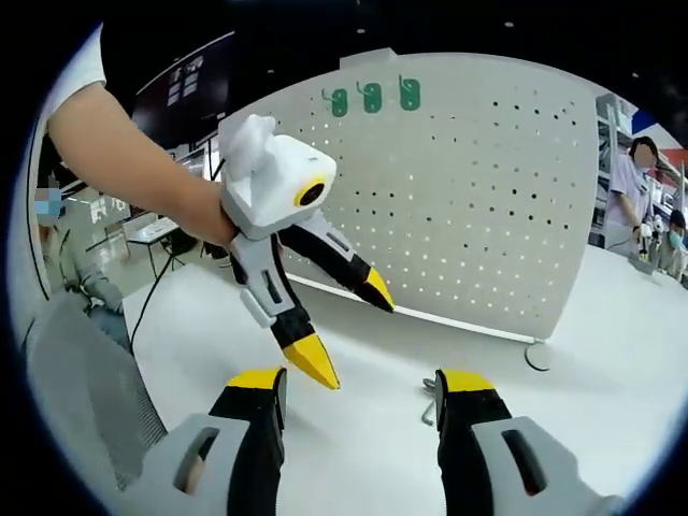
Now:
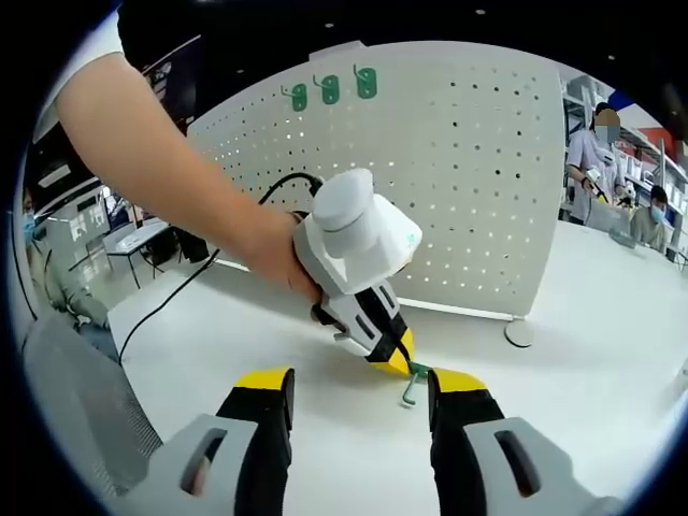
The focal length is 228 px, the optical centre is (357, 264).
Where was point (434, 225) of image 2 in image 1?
[467, 244]
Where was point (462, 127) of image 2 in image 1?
[503, 148]
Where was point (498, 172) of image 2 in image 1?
[534, 196]
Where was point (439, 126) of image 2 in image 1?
[480, 145]
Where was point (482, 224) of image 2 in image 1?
[513, 246]
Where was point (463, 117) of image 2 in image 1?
[504, 138]
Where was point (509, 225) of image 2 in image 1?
[539, 249]
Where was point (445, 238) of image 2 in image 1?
[477, 257]
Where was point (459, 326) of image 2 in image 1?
[482, 345]
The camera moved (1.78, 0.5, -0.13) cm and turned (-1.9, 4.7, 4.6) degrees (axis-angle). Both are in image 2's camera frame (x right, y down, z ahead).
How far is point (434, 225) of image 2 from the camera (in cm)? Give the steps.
In image 1: (467, 244)
Lens distortion: too large to triangulate
Depth ≈ 27.2 cm
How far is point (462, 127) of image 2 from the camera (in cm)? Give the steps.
In image 1: (503, 148)
Lens distortion: too large to triangulate
Depth ≈ 20.4 cm
